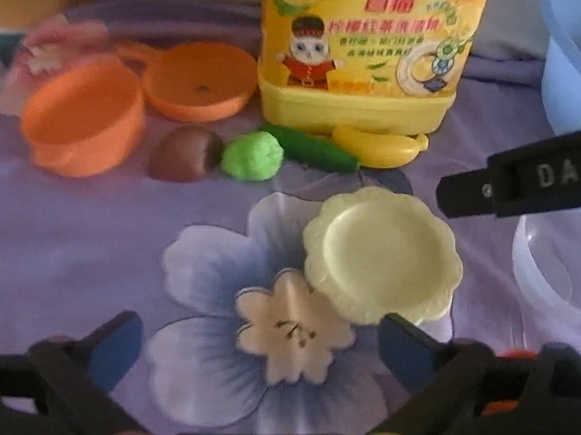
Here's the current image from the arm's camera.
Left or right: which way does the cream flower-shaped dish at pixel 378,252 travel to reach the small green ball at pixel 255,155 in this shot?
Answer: Left
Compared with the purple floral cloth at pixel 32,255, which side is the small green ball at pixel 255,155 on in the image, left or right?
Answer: Right
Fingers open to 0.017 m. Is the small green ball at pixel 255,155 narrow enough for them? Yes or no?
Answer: No
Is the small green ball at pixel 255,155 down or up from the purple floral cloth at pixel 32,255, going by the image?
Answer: Up
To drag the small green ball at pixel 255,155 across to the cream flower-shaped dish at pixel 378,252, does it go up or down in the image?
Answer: Down
